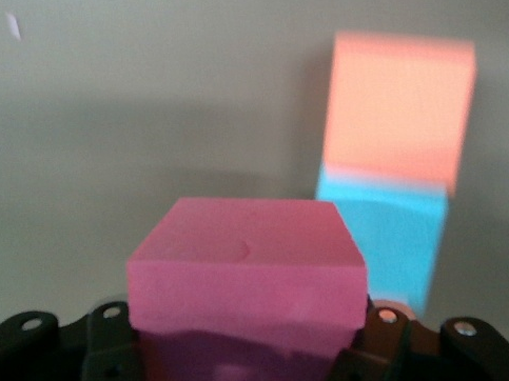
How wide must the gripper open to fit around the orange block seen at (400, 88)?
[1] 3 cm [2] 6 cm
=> [2] 6 cm
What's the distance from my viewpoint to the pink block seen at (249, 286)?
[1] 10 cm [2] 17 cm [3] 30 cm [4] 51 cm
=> [1] 10 cm
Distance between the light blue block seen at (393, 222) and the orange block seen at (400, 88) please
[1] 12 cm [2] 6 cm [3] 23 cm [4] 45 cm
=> [2] 6 cm
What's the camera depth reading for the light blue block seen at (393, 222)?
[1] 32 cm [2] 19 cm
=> [2] 19 cm
